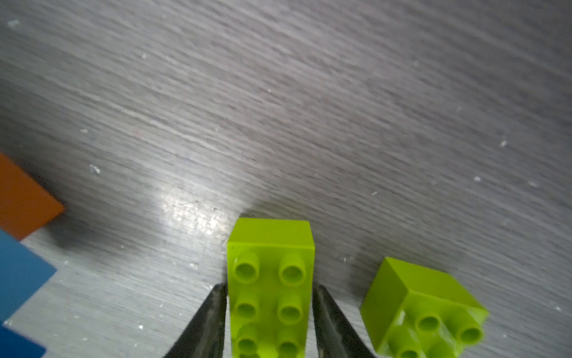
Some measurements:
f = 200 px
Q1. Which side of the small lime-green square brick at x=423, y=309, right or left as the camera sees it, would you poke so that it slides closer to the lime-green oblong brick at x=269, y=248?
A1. right

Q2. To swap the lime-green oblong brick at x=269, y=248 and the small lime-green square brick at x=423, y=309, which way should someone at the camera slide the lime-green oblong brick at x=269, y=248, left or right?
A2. right

